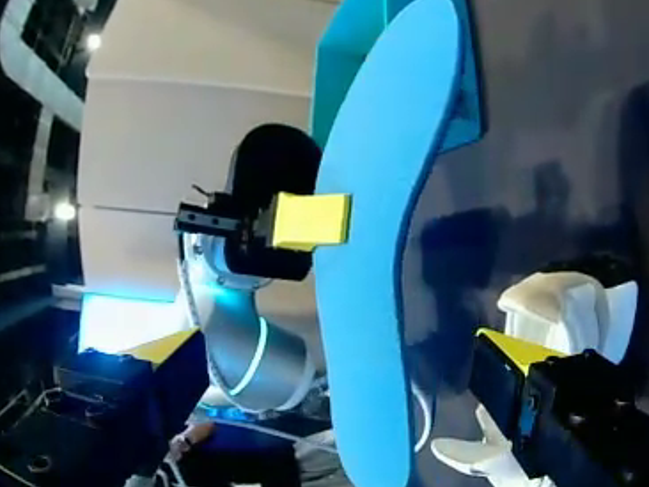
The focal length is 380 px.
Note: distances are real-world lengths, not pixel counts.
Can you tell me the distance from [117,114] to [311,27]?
1.20 m

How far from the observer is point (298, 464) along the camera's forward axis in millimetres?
1234

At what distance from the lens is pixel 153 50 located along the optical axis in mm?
1605

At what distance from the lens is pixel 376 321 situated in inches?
5.70

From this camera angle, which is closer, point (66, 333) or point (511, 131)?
point (511, 131)

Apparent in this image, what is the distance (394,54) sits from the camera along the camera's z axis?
0.557ft

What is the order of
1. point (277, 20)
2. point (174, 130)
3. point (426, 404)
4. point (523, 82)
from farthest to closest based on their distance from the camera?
point (277, 20) → point (174, 130) → point (426, 404) → point (523, 82)

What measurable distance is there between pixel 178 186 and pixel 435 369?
1640mm

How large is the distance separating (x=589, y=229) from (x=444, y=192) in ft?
0.86

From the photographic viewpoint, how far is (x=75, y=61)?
14.556 ft

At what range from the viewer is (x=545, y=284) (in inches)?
9.40

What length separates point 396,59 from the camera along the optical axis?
0.17m

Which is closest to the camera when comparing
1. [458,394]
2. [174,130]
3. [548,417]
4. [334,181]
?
[548,417]

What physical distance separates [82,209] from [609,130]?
6.996 ft

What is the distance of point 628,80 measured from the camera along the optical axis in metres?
0.22

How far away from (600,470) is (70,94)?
6309 mm

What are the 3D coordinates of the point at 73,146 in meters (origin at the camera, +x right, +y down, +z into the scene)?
(-3.984, -1.401, 4.777)

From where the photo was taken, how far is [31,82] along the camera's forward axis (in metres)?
3.60

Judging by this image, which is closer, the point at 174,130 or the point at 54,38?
the point at 174,130

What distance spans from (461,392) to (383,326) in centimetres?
40.0

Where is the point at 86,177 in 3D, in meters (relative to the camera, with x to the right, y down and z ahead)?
(-1.264, -0.307, 1.661)

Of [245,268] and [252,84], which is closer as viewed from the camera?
[245,268]

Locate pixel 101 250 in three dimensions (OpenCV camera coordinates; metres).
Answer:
(-1.223, 0.071, 1.798)
